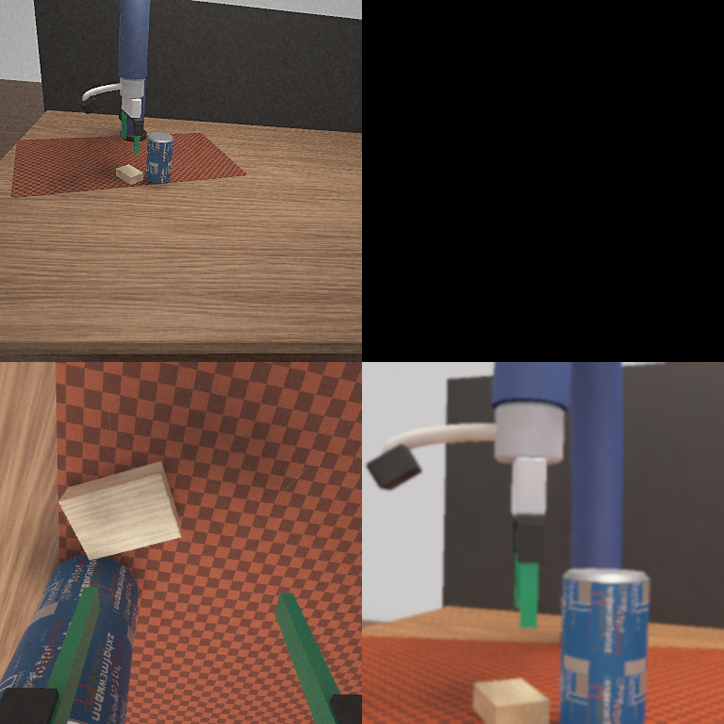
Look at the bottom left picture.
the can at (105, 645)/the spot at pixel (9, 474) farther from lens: the spot at pixel (9, 474)
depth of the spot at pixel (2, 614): 25.4 cm
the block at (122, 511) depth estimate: 18.3 cm
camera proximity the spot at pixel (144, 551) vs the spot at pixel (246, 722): the spot at pixel (144, 551)
